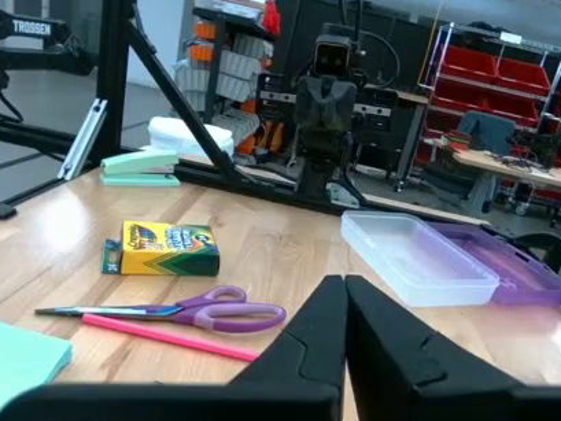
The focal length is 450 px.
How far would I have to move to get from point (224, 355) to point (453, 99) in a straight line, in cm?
451.7 cm.
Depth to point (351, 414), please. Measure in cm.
32.4 cm.
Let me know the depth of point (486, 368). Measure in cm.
6.1 cm.
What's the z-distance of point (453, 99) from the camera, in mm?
4337 mm.
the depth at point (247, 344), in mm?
380 mm.
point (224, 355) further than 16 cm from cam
Yes.
